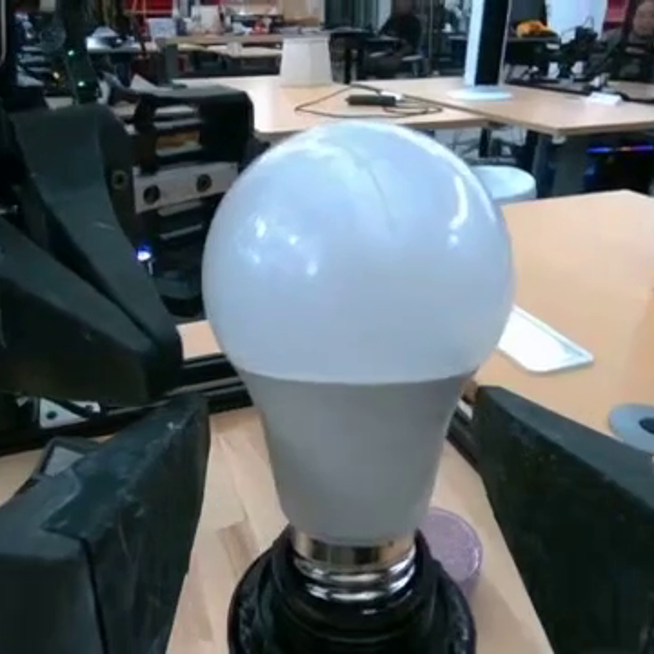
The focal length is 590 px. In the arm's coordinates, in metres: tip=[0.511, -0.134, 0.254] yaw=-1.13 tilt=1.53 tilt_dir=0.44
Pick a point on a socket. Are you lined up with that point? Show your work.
Socket: pixel (347, 629)
Spot straight below the gripper: (342, 420)
Gap right in the image: about 0.000 m
Gap up in the image: about -0.013 m
Image right, in the arm's axes = (cos(yaw), sin(yaw)) = (cos(-1.13), sin(-1.13)) = (0.427, -0.904)
Image up, in the arm's axes = (-sin(yaw), cos(yaw)) = (0.904, 0.427)
Move = gap right * image right + gap up * image up = 0.000 * (0.427, -0.904) + (-0.013) * (0.904, 0.427) = (-0.012, -0.006) m
New position = tip + move = (0.511, -0.134) + (-0.012, -0.006) = (0.499, -0.140) m
Length of the move = sqrt((-0.012)^2 + (-0.006)^2) = 0.013 m
Lined up (within 0.02 m)? 0.013 < 0.02, so yes
